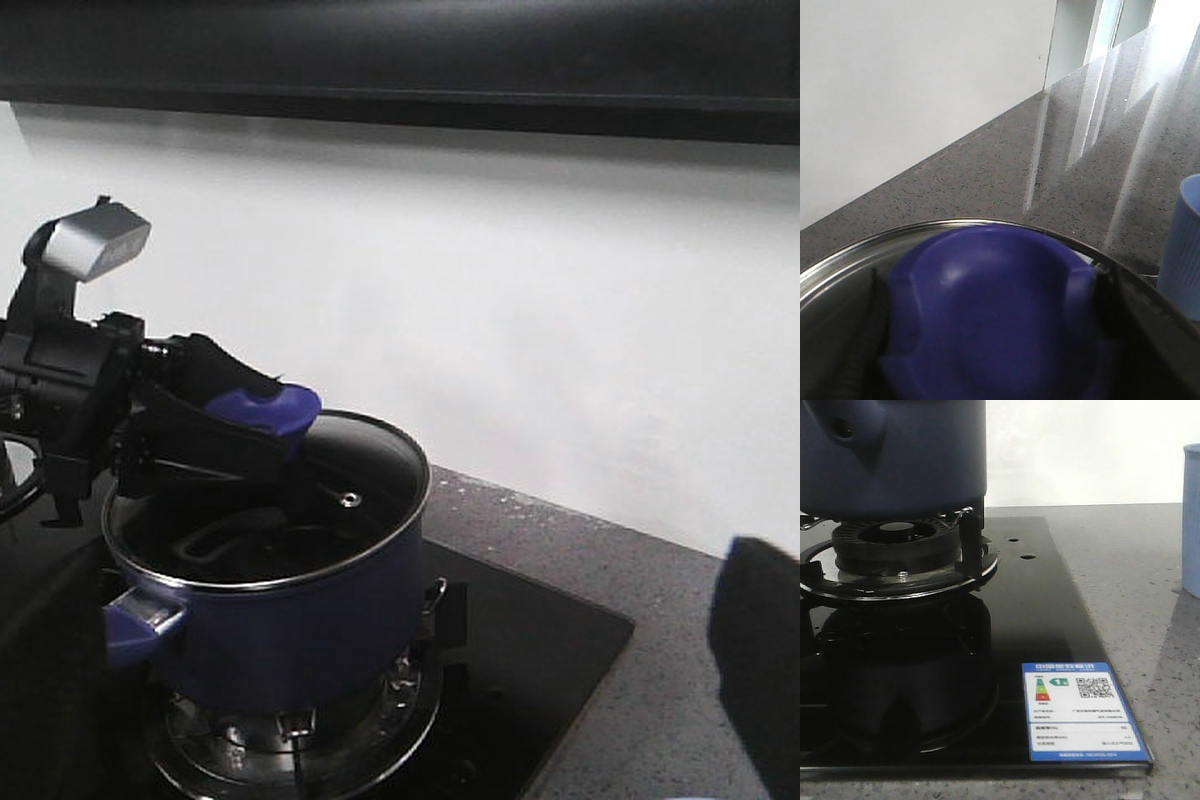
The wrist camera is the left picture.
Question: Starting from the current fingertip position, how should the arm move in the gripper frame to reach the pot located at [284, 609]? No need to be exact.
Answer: 56 millimetres to the left, 153 millimetres down, 210 millimetres forward

